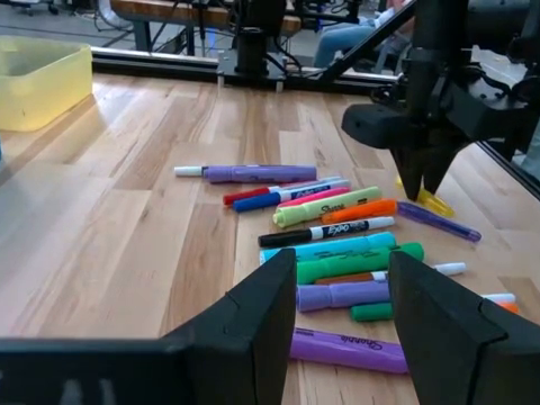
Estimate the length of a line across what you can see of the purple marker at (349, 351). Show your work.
Physical span ~ 1.8 cm
Endpoints: (348, 366), (352, 336)
Span in pixels = sqrt((352 - 348)**2 + (366 - 336)**2) = 30 px
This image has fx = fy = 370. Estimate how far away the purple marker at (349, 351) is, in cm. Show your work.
Depth = focal length * physical span / span in pixels = 370 * 1.8 / 30 = 22.2 cm
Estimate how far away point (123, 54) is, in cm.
73.4
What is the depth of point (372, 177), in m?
0.46
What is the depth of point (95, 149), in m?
0.43
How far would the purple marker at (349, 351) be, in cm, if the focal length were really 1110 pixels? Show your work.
Depth = focal length * physical span / span in pixels = 1110 * 1.8 / 30 = 66.6 cm
